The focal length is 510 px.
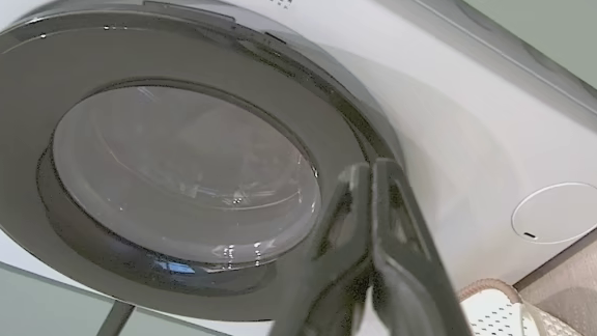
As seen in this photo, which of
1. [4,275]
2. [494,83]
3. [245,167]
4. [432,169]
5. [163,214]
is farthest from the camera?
[4,275]

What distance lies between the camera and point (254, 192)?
24.52 inches

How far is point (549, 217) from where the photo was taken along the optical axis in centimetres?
57.5

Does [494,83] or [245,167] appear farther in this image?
[245,167]

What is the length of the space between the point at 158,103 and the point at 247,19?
151 millimetres

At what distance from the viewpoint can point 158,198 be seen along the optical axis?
64.8 cm

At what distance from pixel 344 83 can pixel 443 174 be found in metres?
0.160

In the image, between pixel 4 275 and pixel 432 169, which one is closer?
pixel 432 169

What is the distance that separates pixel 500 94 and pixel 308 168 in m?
0.219

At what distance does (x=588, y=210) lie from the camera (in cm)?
55.9

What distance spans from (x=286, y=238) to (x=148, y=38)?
1.077 feet

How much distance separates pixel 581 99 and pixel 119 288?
0.599 metres

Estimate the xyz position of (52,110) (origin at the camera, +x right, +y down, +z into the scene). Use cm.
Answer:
(-24.3, -5.8, 53.2)

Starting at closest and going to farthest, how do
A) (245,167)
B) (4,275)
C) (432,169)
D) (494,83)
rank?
1. (494,83)
2. (432,169)
3. (245,167)
4. (4,275)

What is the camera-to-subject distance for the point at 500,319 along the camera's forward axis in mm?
588

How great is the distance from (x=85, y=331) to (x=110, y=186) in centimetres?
33.0

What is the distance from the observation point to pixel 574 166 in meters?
0.512

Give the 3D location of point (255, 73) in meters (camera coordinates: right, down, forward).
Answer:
(-0.036, -0.080, 0.429)

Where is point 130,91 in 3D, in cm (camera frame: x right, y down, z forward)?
(-16.2, -7.5, 51.1)

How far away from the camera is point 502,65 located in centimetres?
44.2

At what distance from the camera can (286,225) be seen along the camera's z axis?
0.661 meters

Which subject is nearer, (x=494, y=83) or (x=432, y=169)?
(x=494, y=83)

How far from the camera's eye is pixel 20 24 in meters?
0.435
